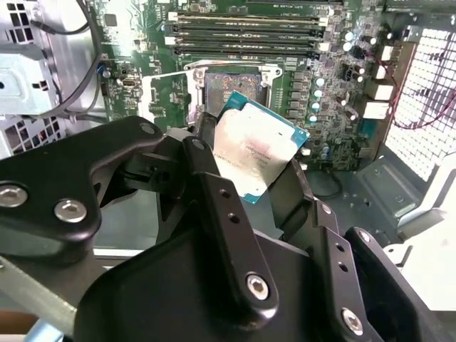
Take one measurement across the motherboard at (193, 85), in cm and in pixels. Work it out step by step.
Actual size ≈ 28.6 cm
Edge pixels: (101, 85), (365, 85)
Size in pixels = 365 − 101 = 264 px
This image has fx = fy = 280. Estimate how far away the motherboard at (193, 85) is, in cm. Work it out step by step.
Distance = focal length × actual size ÷ size in pixels = 280 × 28.6 ÷ 264 = 30.3 cm
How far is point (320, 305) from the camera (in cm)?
7.5
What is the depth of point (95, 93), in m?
0.323
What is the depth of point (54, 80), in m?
0.317
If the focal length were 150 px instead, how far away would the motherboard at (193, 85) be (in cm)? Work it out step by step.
Distance = focal length × actual size ÷ size in pixels = 150 × 28.6 ÷ 264 = 16.2 cm
